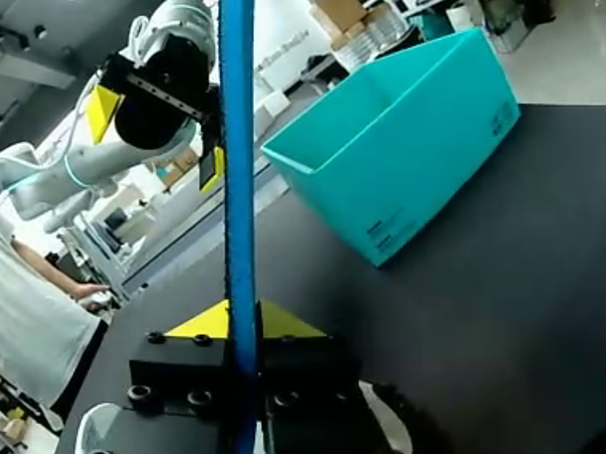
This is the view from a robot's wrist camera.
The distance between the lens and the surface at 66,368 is 70 cm.
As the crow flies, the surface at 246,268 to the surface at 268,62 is 418 cm.
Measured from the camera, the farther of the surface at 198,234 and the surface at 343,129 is the surface at 198,234.
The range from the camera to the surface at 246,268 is 9 cm.
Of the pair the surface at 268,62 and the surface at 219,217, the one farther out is the surface at 268,62.
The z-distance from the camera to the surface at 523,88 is 179 cm.
